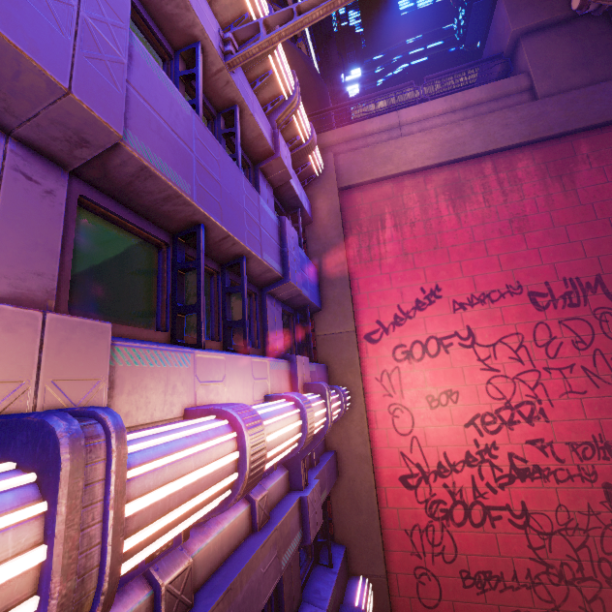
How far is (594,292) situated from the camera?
802cm

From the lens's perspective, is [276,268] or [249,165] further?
[249,165]

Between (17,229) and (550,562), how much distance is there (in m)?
11.2

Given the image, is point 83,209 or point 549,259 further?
point 549,259

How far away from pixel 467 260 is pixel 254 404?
303 inches

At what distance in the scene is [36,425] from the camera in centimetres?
133

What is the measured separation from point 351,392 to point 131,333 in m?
6.90

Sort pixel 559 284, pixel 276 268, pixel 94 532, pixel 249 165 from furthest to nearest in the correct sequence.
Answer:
1. pixel 559 284
2. pixel 249 165
3. pixel 276 268
4. pixel 94 532

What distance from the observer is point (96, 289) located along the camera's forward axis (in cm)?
299

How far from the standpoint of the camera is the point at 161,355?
271 centimetres

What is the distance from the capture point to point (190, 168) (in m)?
3.61

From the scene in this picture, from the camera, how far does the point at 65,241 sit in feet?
8.48

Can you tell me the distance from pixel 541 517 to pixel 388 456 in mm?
3642

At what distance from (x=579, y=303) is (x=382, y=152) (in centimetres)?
711

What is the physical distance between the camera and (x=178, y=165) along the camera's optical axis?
3.39 m

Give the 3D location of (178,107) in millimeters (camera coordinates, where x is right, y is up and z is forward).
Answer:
(-1461, 2271, 3561)

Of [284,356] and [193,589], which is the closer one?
[193,589]

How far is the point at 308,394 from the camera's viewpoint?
5643mm

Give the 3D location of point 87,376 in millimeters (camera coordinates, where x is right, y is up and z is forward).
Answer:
(-1341, -432, 1897)

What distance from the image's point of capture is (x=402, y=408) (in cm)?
872

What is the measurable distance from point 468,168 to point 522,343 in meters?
5.43

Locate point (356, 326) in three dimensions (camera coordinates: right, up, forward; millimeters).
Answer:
(1564, -646, 9534)

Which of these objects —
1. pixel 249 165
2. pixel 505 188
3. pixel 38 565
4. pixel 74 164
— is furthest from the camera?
pixel 505 188
